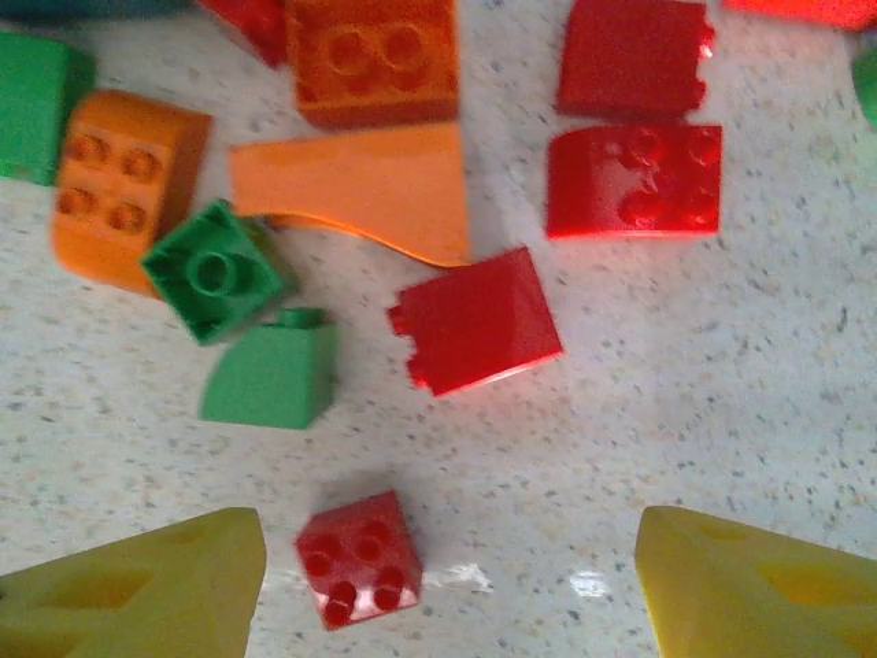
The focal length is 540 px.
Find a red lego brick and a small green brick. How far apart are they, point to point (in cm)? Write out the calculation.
Red lego brick: at (480, 322), depth ≈ 14.7 cm
Small green brick: at (47, 76), depth ≈ 16.1 cm
Offset in the image plane ≈ 15.0 cm
Depth offset = 16.1 - 14.7 = 1.4 cm
Distance = √(offset in the image plane² + depth offset²) = √(15.0² + 1.4²) = 15.1 cm
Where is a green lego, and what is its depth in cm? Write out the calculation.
Pixel: (217, 267)
Edge pixels: (173, 304), (265, 236)
Size in the image = √((265 - 173)² + (304 - 236)²) = 114 px
True size ≈ 3.4 cm
Depth = focal length · true size / size in the image = 540 · 3.4 / 114 = 16.1 cm
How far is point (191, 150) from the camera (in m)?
0.168
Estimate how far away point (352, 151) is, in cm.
14.3
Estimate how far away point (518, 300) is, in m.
0.145
